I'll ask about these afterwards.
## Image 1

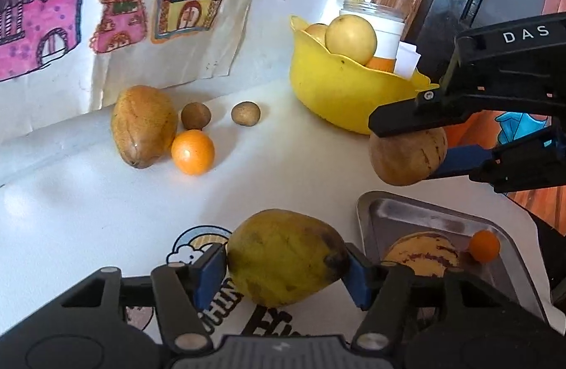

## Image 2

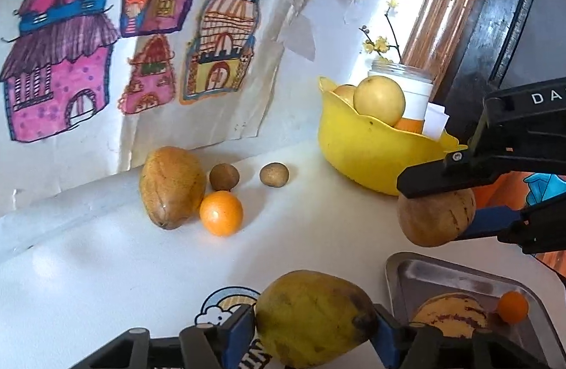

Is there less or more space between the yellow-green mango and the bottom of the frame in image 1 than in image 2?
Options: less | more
more
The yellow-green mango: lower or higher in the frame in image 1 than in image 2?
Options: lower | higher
higher
